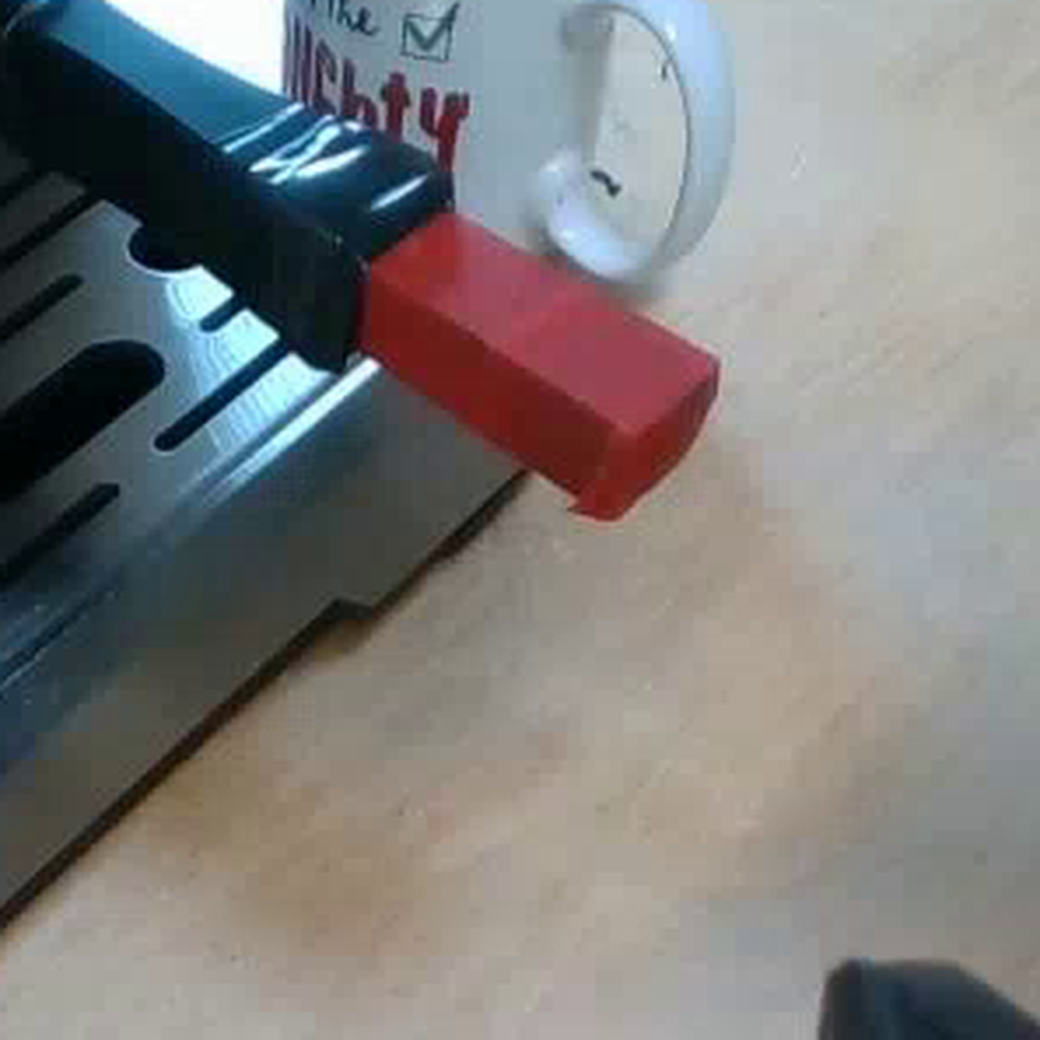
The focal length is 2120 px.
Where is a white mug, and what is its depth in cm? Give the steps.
Pixel: (463, 26)
Edges: (288, 31), (719, 31)
Size in pixels = 719 - 288 = 431 px
Physical size ≈ 10.3 cm
Depth = focal length × physical size / size in pixels = 2120 × 10.3 / 431 = 50.7 cm
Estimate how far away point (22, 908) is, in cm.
40.7
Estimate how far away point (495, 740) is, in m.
0.437
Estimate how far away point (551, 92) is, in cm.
49.4
